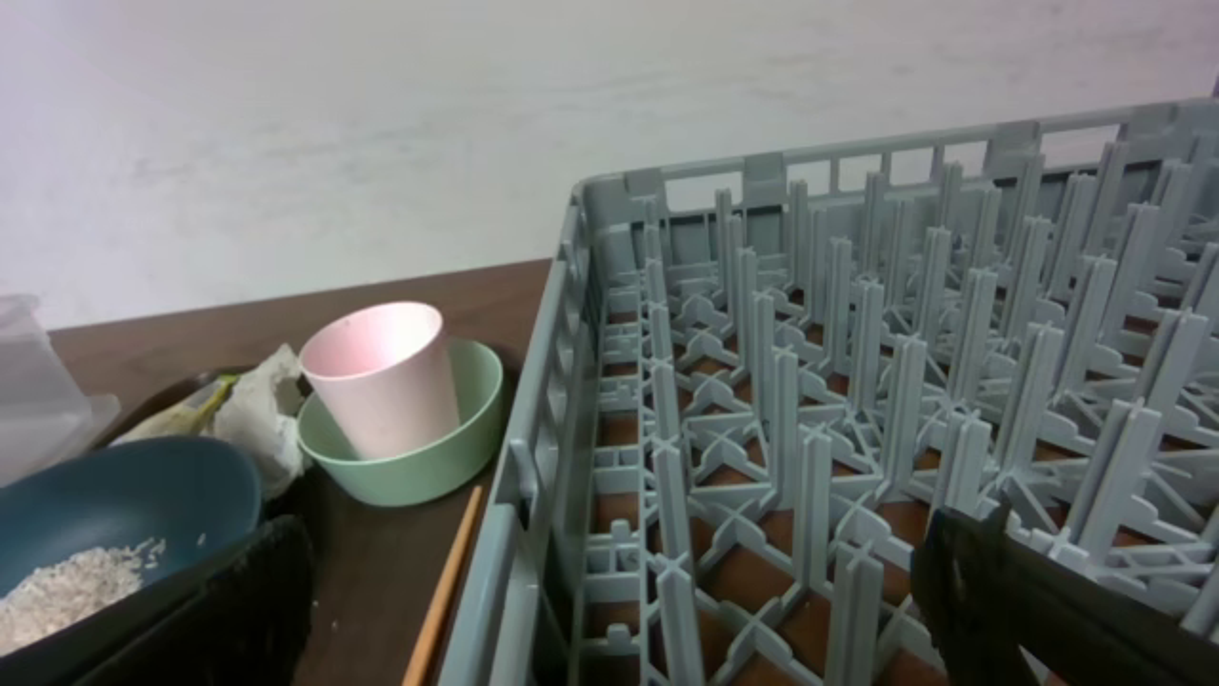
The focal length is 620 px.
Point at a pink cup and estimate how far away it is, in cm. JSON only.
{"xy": [400, 387], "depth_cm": 30.7}
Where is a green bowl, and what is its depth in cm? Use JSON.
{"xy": [404, 479], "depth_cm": 31.6}
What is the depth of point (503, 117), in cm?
55.6
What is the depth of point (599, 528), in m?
0.31
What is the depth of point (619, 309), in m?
0.49
